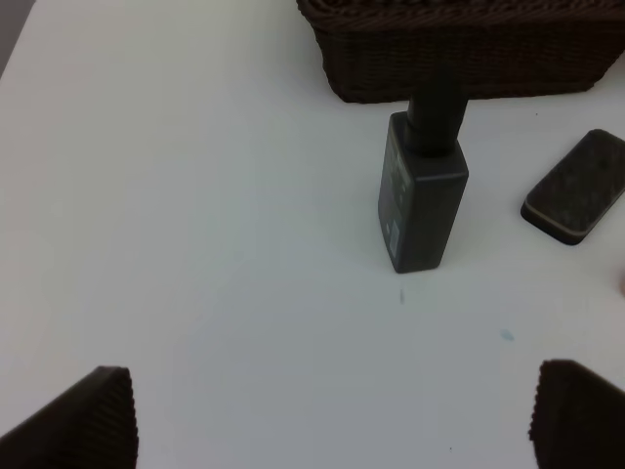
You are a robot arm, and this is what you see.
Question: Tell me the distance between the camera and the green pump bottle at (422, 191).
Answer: 0.341 m

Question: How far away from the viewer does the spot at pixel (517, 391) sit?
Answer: 0.367 m

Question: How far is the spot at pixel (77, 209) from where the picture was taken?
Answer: 0.443 m

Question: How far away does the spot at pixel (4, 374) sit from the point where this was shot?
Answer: 0.366 m

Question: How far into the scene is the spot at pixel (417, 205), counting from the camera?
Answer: 0.352 m

